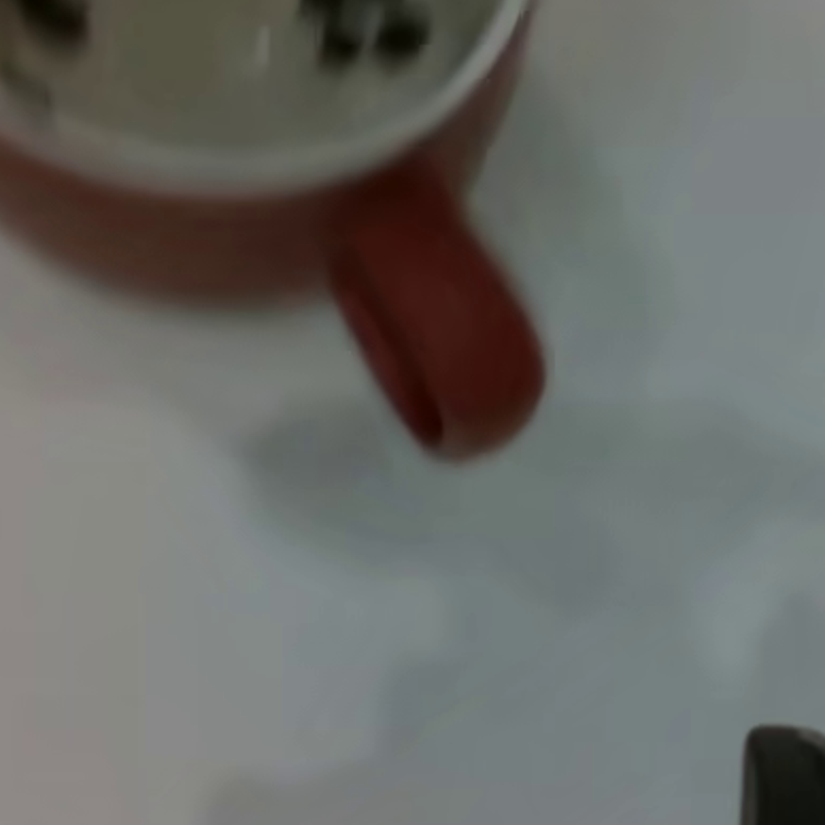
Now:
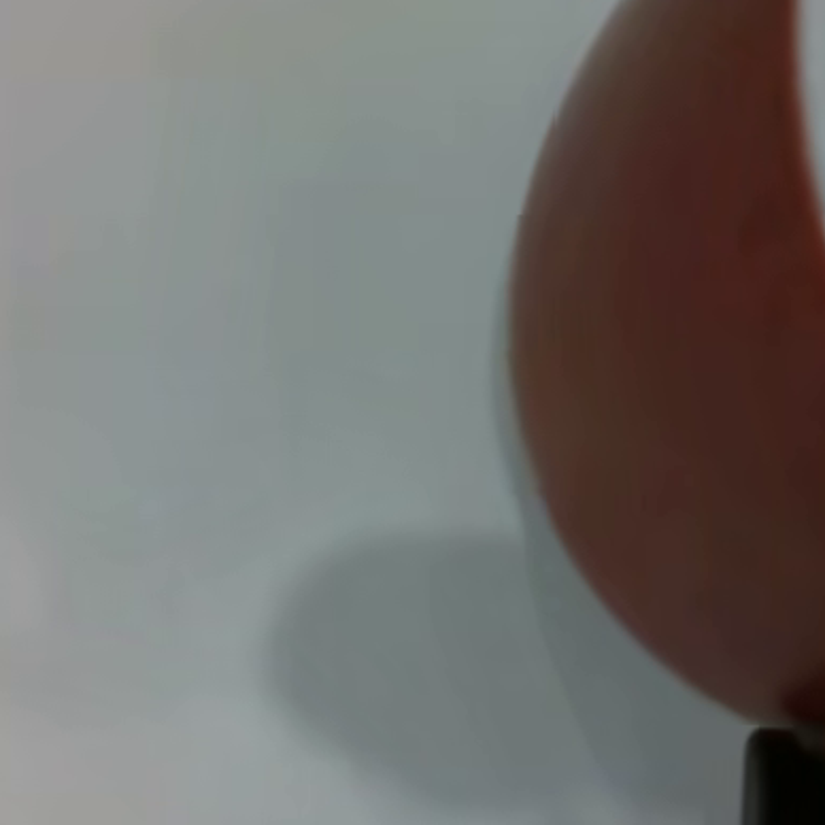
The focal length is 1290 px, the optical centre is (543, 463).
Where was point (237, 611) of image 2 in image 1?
out of view
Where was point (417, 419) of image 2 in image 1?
out of view
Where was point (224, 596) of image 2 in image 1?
out of view
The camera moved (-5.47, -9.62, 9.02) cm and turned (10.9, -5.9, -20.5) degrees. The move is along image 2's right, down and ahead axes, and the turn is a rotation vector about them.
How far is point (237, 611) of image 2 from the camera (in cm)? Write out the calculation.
Same point in image 1: out of view, so can't triangulate
Estimated depth ≈ 15.5 cm
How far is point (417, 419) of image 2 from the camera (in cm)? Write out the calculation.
Same point in image 1: out of view, so can't triangulate
Estimated depth ≈ 16.0 cm
